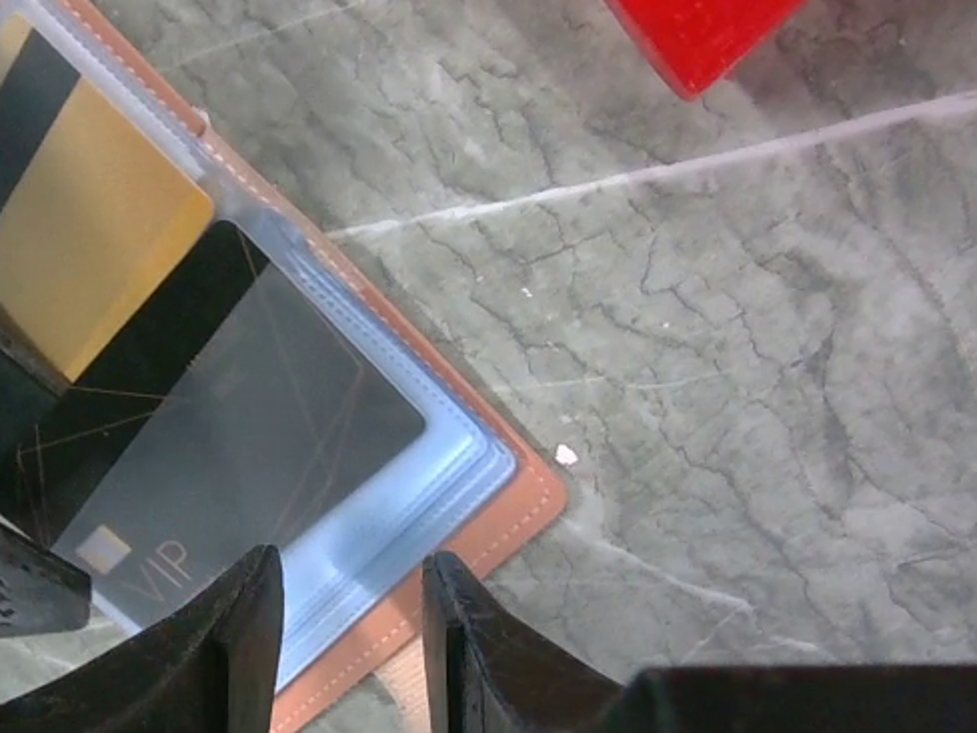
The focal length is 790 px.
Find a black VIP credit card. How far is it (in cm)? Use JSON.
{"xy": [221, 427], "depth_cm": 16.4}
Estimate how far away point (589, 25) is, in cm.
13.3
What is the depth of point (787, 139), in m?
0.130
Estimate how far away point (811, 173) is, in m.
0.130
